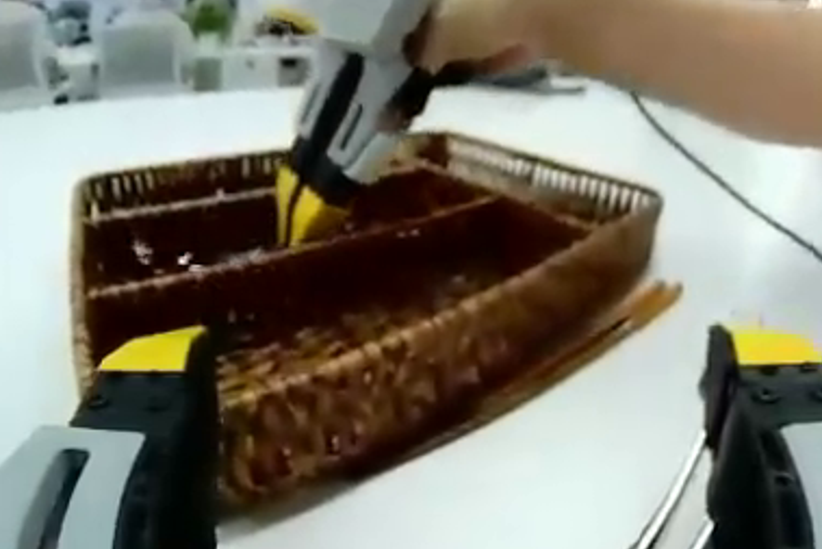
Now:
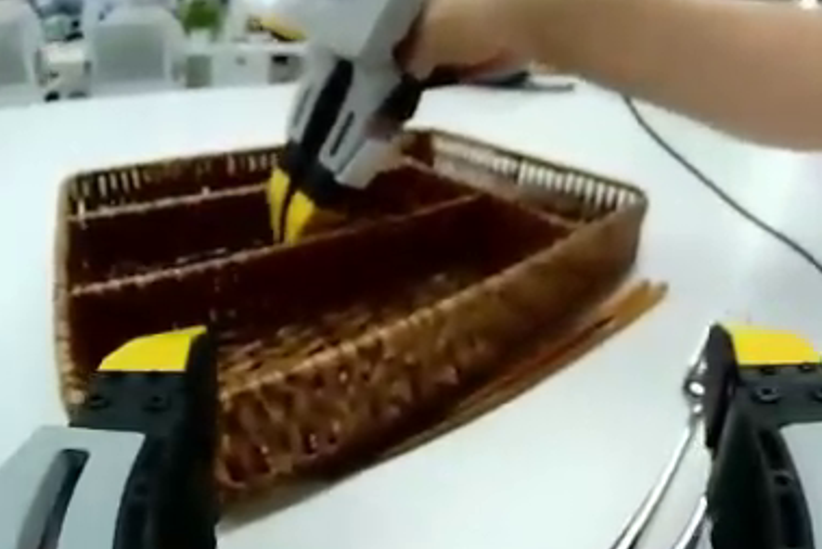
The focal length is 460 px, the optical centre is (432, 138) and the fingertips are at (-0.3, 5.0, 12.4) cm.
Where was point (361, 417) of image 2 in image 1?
[384, 418]
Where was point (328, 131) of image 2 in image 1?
[337, 125]
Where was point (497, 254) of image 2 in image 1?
[515, 256]
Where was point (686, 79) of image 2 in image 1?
[694, 75]
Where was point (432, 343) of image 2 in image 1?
[456, 344]
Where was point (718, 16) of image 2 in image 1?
[726, 13]
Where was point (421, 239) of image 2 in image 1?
[438, 241]
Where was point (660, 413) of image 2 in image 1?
[675, 414]
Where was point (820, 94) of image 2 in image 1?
out of view
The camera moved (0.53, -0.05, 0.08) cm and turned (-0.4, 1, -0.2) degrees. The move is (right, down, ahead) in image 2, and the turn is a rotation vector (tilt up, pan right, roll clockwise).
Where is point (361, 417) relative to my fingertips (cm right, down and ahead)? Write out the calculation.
Match in image 1: (384, 418)
Lens distortion: too large to triangulate
Depth by eye ≈ 13.9 cm
Right of the camera ≈ -2.5 cm
Down from the camera ≈ 9.8 cm
From the fingertips = (right, down, depth) - fingertips = (-2.5, 9.8, 13.9) - (-0.3, 5.0, 12.4) = (-2.2, 4.8, 1.5) cm
If I closed now, would that point be between the fingertips? no
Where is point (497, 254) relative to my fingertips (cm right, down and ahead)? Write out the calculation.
Match in image 1: (515, 256)
Lens distortion: small
Without the rotation = (515, 256) rotated by (0.4, -1, 0.2) degrees = (506, 253)
Shift in x = 506 - 497 = 9 px, too small to triangulate
Depth by eye ≈ 29.0 cm
Right of the camera ≈ 4.2 cm
Down from the camera ≈ 7.5 cm
From the fingertips = (right, down, depth) - fingertips = (4.2, 7.5, 29.0) - (-0.3, 5.0, 12.4) = (4.5, 2.5, 16.6) cm
If I closed now, would that point be between the fingertips? no
